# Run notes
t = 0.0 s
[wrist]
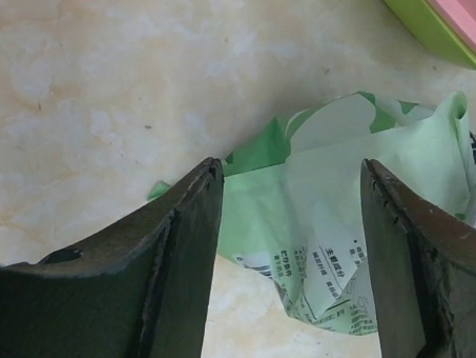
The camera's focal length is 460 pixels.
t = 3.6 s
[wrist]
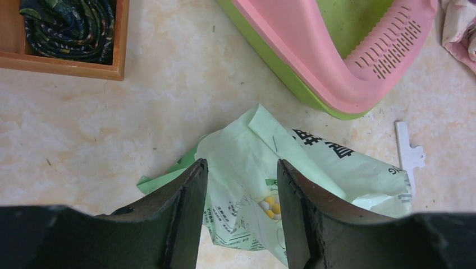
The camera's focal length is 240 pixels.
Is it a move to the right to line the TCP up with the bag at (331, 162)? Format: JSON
{"estimate": true}

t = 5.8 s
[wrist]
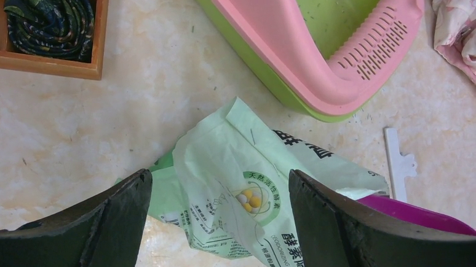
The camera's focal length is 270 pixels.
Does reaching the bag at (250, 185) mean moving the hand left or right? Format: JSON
{"estimate": "right"}

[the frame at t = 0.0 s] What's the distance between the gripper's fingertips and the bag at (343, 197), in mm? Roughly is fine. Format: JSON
{"estimate_mm": 97}

